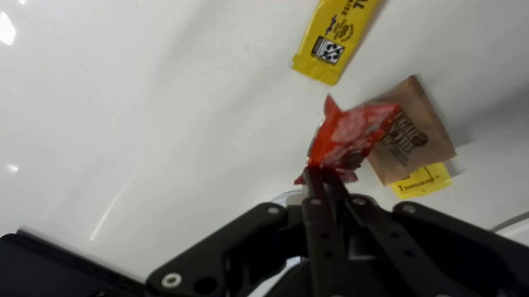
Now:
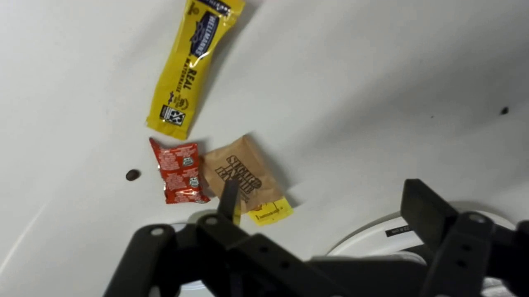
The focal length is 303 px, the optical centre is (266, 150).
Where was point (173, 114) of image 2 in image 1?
[329, 48]
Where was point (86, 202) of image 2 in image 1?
[210, 163]
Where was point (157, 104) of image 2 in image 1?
[312, 35]
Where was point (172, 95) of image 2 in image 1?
[334, 21]
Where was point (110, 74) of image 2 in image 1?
out of view
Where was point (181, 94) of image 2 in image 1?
[347, 18]
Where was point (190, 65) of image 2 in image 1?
out of view
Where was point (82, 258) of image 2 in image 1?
[198, 225]
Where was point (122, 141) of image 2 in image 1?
[260, 88]
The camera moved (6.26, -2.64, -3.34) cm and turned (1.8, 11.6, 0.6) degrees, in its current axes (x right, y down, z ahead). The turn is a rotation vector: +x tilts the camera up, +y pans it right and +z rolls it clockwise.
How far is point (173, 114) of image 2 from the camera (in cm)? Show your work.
Same point in image 1: (329, 48)
Lens distortion: small
Without the rotation = (329, 48) rotated by (-1.8, -11.6, -0.6) degrees = (265, 60)
Parallax in x = 265 − 173 = 92 px
Pixels from centre = 265 − 266 = -1 px
Depth = (focal length × move right − pixels from centre × move ahead) / parallax = (303 × 6.26 − (-1) × (-3.34)) / 92 = (1896.78 − 3.34) / 92 = 1893.44 / 92 = 20.6 cm
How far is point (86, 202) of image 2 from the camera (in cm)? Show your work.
Same point in image 1: (210, 163)
Lens distortion: small
Without the rotation = (210, 163) rotated by (-1.8, -11.6, -0.6) degrees = (143, 175)
Parallax in x = 143 − 86 = 57 px
Pixels from centre = 143 − 266 = -123 px
Depth = (focal length × move right − pixels from centre × move ahead) / parallax = (303 × 6.26 − (-123) × (-3.34)) / 57 = (1896.78 − 410.82) / 57 = 1485.96 / 57 = 26.1 cm
